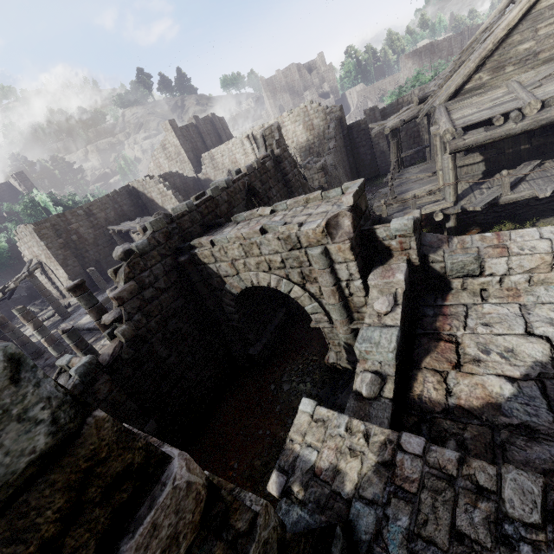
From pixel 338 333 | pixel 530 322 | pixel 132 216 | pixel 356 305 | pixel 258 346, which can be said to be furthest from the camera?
pixel 132 216

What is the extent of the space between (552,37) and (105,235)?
30.8m

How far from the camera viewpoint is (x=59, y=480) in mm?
1025

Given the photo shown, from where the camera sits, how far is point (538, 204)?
1126cm

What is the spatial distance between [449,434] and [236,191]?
10598mm

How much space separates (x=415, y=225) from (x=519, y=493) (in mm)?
5043

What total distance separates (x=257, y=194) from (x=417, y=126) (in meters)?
22.1

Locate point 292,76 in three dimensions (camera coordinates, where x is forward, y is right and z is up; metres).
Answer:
(79.12, 4.33, 57.24)

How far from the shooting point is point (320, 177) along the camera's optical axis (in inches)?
801

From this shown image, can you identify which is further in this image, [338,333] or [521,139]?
[521,139]

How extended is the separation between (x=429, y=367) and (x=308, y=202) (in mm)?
5046

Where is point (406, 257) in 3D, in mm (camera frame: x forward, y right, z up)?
(6453, 3015, 454)

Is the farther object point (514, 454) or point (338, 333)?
point (338, 333)

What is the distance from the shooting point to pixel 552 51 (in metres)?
9.37

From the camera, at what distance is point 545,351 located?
4676 millimetres

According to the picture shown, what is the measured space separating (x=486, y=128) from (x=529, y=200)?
13.9 ft

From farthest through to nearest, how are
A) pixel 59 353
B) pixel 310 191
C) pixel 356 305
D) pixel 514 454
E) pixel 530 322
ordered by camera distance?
pixel 310 191 > pixel 59 353 > pixel 356 305 > pixel 530 322 > pixel 514 454

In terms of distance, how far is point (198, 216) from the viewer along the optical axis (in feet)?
31.9

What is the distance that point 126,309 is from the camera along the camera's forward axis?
24.0 feet

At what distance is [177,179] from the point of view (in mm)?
34094

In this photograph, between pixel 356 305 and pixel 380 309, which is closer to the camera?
pixel 380 309

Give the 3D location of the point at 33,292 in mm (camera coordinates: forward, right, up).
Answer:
(28531, -25099, -1560)

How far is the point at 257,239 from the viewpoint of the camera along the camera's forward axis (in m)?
7.05
